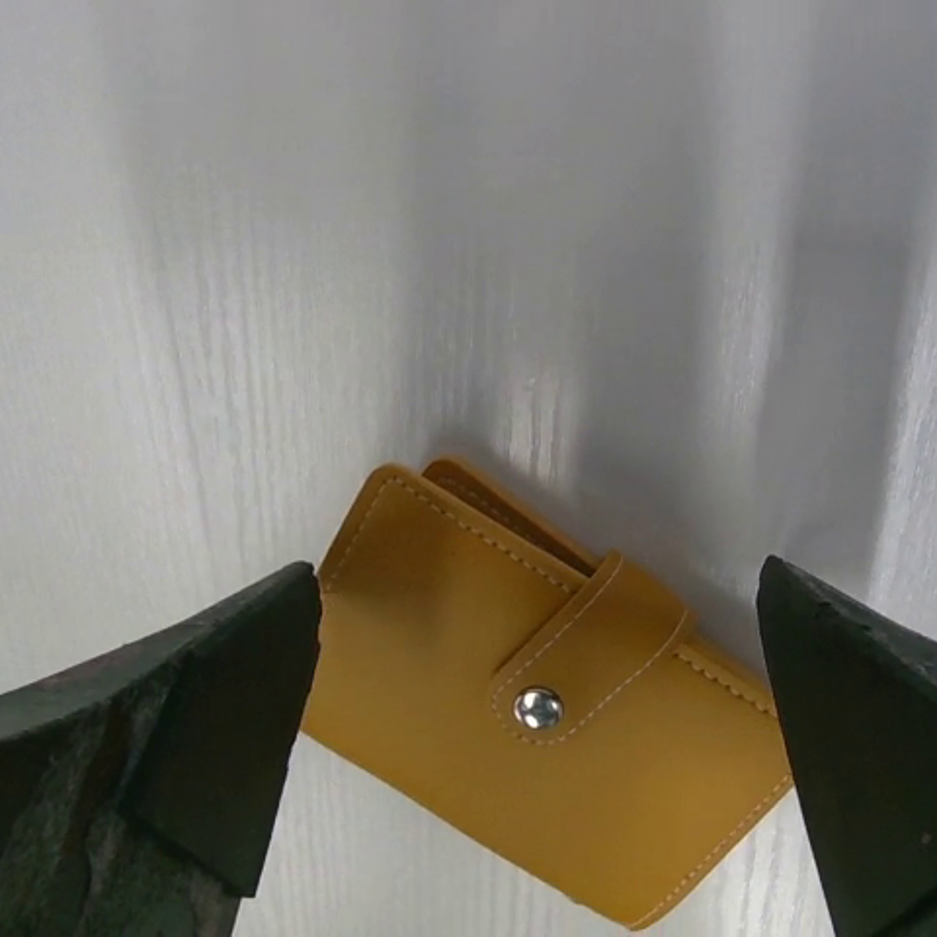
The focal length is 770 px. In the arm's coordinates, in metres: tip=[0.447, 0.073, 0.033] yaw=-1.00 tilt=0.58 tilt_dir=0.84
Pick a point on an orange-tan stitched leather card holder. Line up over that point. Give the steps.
Orange-tan stitched leather card holder: pixel (514, 674)
Spot straight below the gripper: (541, 578)
Offset right in the picture: about -0.005 m
Offset up in the picture: about -0.021 m
Picture right, in the arm's axes = (cos(yaw), sin(yaw)) = (cos(-1.00), sin(-1.00)) = (0.540, -0.841)
Picture up, in the arm's axes = (-sin(yaw), cos(yaw)) = (0.841, 0.540)
Move = offset right * picture right + offset up * picture up = -0.005 * (0.540, -0.841) + (-0.021) * (0.841, 0.540) = (-0.020, -0.007) m
New position = tip + move = (0.447, 0.073) + (-0.020, -0.007) = (0.427, 0.066) m
Length of the move = sqrt((-0.020)^2 + (-0.007)^2) = 0.021 m
Lined up before the move (within 0.02 m)? 0.021 >= 0.02, so no
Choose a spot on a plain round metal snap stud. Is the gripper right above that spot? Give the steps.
Plain round metal snap stud: pixel (535, 707)
Spot straight below the gripper: (541, 578)
Offset right in the picture: about -0.001 m
Offset up in the picture: about -0.027 m
Picture right, in the arm's axes = (cos(yaw), sin(yaw)) = (cos(-1.00), sin(-1.00)) = (0.540, -0.841)
Picture up, in the arm's axes = (-sin(yaw), cos(yaw)) = (0.841, 0.540)
Move = offset right * picture right + offset up * picture up = -0.001 * (0.540, -0.841) + (-0.027) * (0.841, 0.540) = (-0.023, -0.014) m
New position = tip + move = (0.447, 0.073) + (-0.023, -0.014) = (0.424, 0.059) m
Length of the move = sqrt((-0.023)^2 + (-0.014)^2) = 0.027 m
Lined up (within 0.02 m)? 0.027 >= 0.02, so no
